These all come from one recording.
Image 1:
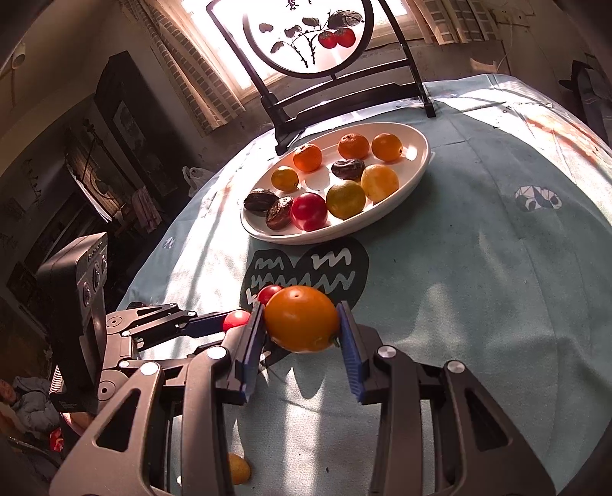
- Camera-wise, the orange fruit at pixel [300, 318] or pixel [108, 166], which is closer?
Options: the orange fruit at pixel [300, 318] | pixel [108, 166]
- the orange fruit at pixel [300, 318]
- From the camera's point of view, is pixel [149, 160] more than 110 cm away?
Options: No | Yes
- Yes
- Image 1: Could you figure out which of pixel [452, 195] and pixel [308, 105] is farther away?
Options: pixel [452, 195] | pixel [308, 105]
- pixel [308, 105]
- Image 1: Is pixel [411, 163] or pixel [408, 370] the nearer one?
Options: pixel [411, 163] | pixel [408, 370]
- pixel [408, 370]
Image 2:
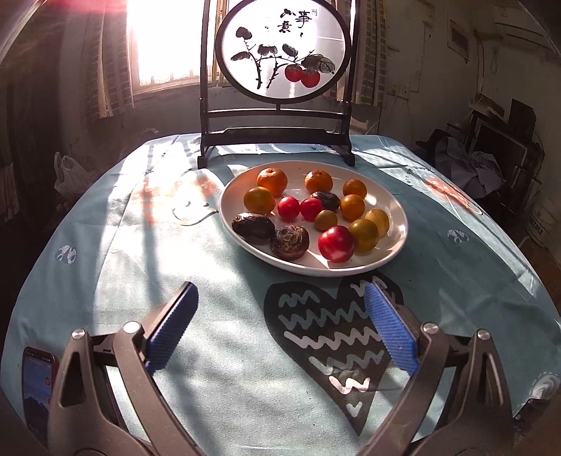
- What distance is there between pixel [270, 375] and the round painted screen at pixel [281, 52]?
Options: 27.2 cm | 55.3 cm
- 55.3 cm
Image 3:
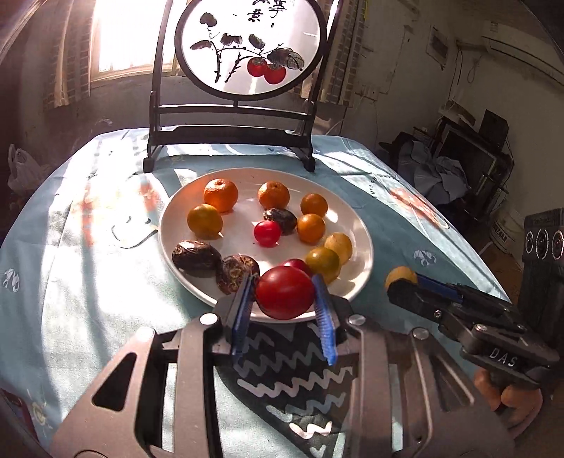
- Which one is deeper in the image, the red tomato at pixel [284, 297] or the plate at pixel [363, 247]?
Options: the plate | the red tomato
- the plate
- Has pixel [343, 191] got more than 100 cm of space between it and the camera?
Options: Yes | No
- No
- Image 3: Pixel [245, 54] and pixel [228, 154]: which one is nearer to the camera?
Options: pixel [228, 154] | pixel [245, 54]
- pixel [245, 54]
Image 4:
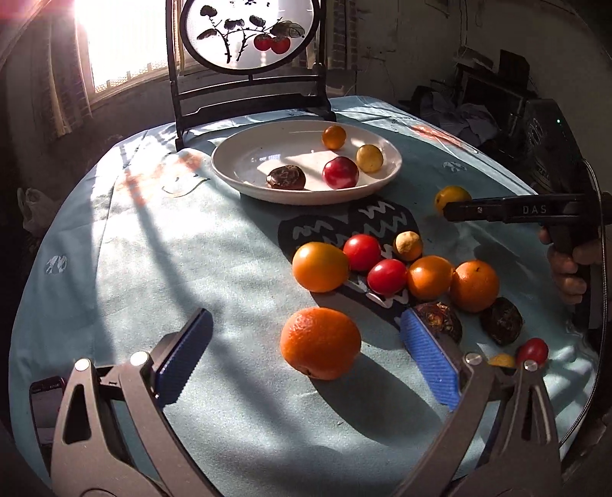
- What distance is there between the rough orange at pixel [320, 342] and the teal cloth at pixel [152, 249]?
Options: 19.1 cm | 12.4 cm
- 19.1 cm
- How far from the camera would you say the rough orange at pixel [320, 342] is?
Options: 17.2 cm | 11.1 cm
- 11.1 cm
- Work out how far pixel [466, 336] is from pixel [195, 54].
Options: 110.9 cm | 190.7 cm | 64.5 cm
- 64.5 cm
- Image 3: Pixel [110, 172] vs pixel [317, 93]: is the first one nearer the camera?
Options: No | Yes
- Yes
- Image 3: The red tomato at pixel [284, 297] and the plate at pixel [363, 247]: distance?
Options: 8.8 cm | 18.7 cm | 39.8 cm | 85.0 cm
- 18.7 cm
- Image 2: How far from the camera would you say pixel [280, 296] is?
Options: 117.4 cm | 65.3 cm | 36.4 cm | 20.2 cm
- 20.2 cm
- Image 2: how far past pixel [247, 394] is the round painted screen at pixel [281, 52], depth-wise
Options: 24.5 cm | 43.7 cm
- 24.5 cm
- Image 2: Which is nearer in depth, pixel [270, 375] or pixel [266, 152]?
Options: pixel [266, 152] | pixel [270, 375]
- pixel [270, 375]
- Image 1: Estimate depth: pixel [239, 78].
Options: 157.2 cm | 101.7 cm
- 101.7 cm
